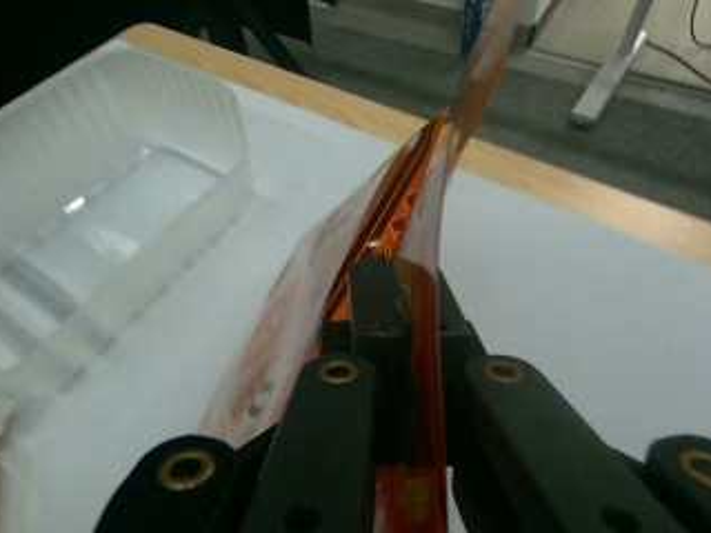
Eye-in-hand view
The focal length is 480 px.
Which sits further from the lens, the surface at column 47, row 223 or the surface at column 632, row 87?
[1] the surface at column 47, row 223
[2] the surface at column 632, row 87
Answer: [2]
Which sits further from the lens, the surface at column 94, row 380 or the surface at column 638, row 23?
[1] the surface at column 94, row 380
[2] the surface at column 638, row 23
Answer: [2]
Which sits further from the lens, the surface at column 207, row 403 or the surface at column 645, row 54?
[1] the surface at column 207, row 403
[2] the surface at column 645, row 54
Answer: [2]
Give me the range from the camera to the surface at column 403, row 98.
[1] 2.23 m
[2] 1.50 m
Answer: [2]
